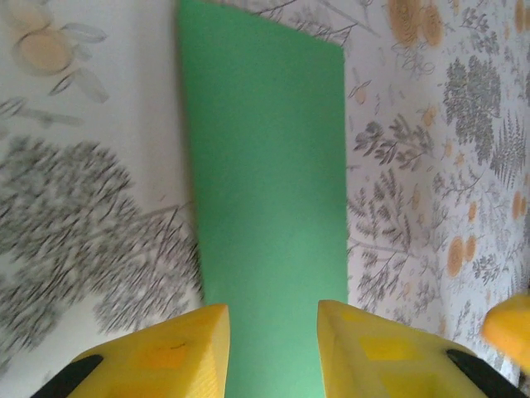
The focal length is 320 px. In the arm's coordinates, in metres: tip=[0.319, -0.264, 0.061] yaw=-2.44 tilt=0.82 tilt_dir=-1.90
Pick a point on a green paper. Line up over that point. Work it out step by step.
Green paper: pixel (263, 83)
Going straight down, the gripper lands at: (198, 283)
Offset right in the image ≈ 0.032 m
Offset up in the image ≈ 0.081 m
Image right, in the arm's axes = (cos(yaw), sin(yaw)) = (cos(-2.44), sin(-2.44)) = (-0.764, -0.645)
Image up, in the arm's axes = (-sin(yaw), cos(yaw)) = (0.645, -0.764)
Move = offset right × image right + offset up × image up = 0.032 × (-0.764, -0.645) + 0.081 × (0.645, -0.764) = (0.028, -0.083) m
Goal = tip + move = (0.319, -0.264) + (0.028, -0.083) = (0.347, -0.347) m
Length of the move = √(0.028² + (-0.083)²) = 0.088 m
Lined up already (within 0.02 m)? 0.088 ≥ 0.02, so no
